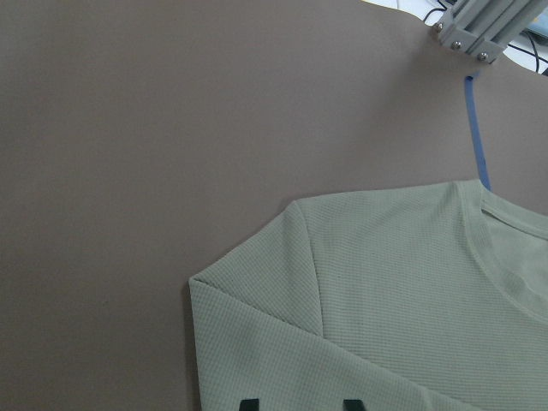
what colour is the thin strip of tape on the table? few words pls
Blue
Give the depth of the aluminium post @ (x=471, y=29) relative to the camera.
About 39 centimetres
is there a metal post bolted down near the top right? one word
Yes
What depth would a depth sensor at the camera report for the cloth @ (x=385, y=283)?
About 26 centimetres
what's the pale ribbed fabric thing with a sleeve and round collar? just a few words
A shirt
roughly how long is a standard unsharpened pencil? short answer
About 19 cm
